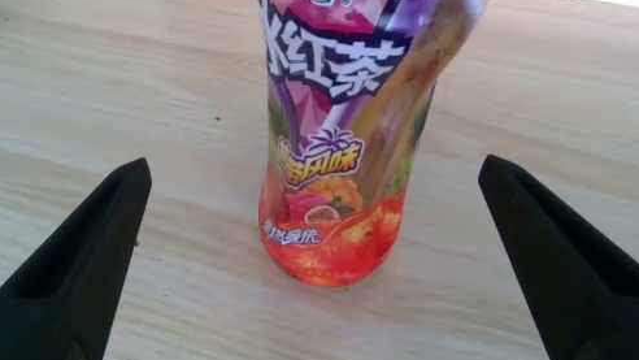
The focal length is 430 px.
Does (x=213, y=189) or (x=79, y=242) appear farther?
(x=213, y=189)

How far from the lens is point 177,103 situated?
29.4 cm

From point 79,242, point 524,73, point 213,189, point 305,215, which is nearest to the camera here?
point 79,242

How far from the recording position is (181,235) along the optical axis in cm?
22.0

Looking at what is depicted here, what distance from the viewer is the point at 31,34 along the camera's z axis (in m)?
0.335

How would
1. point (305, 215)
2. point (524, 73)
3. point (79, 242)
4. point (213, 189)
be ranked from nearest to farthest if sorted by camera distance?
point (79, 242) < point (305, 215) < point (213, 189) < point (524, 73)

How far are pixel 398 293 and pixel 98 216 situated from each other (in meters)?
0.154

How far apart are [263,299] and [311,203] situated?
6.7 cm

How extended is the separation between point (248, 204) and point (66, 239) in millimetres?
156

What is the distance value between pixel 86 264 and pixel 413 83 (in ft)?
0.320

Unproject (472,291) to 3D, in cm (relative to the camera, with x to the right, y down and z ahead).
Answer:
(7.4, 5.5, 21.3)

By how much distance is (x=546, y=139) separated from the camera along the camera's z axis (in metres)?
0.298

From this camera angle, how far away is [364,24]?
0.345ft

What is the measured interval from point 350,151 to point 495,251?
130 mm

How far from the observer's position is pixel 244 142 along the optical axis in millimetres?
273

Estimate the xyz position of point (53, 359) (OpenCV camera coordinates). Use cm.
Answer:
(-4.3, 2.9, 6.4)

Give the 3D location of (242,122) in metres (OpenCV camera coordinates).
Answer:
(-0.053, -0.039, 0.285)

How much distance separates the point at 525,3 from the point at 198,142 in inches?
14.45

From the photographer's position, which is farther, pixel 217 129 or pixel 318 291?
pixel 217 129

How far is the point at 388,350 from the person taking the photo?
19.0cm

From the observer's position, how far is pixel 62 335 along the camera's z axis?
0.068 m

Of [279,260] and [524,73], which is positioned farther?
[524,73]

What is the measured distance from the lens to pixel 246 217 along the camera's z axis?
0.763 feet
